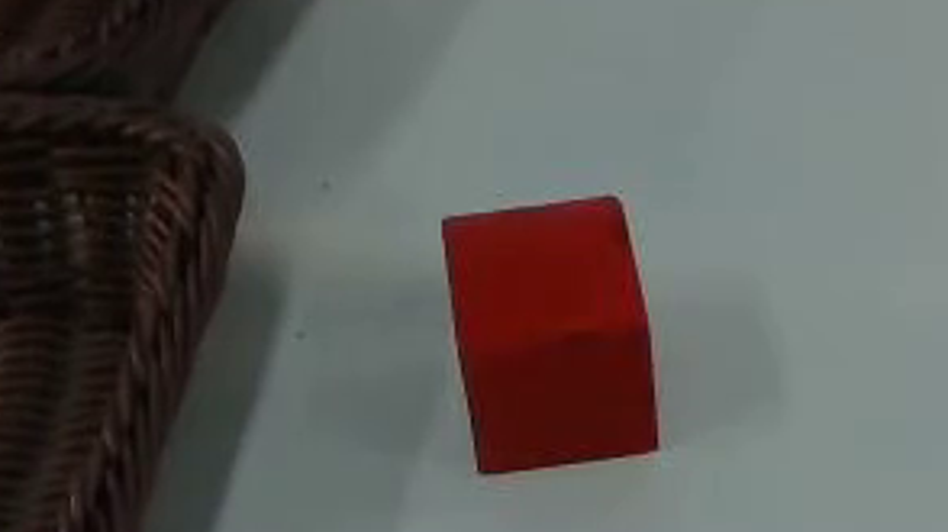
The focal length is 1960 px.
How wide do my fingers need to spread to hold the solid red cube near (553,317)?
a) 0.01 m
b) 0.02 m
c) 0.05 m
Answer:
c
What size is the solid red cube near (553,317) along its longest edge?
a) 0.15 m
b) 0.07 m
Answer:
b
